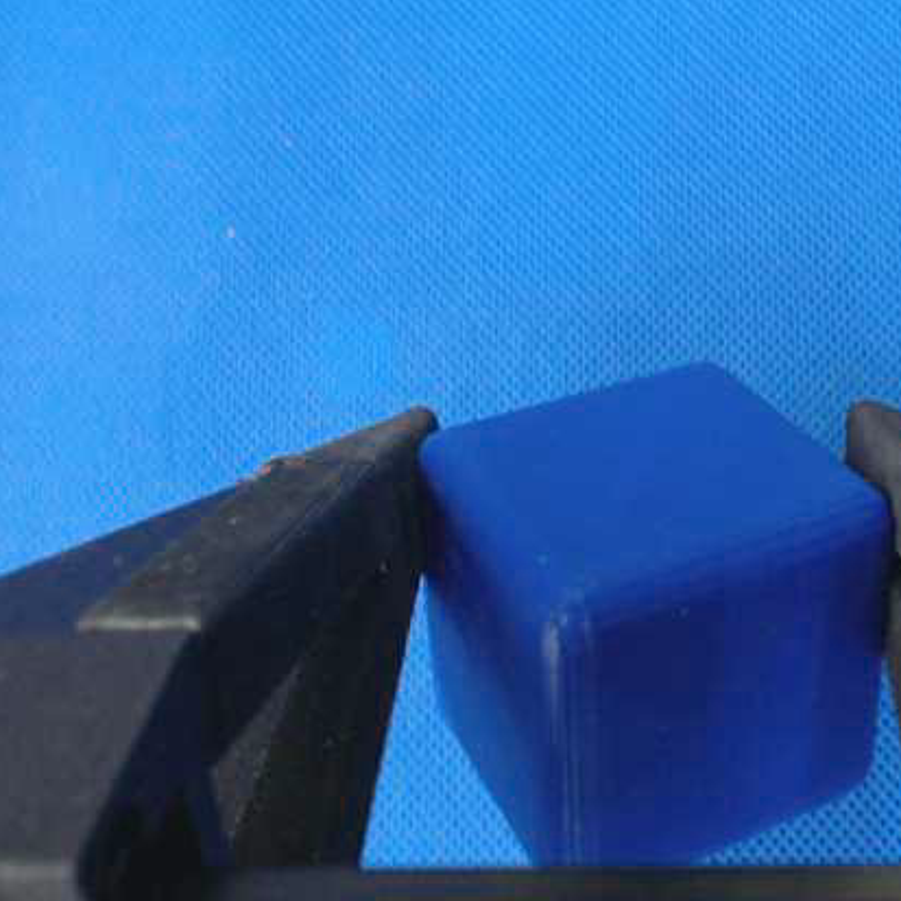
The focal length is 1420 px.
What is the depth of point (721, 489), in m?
0.13
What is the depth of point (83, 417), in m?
0.22
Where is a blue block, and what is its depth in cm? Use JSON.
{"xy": [653, 607], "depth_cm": 11.8}
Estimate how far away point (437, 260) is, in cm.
22.1
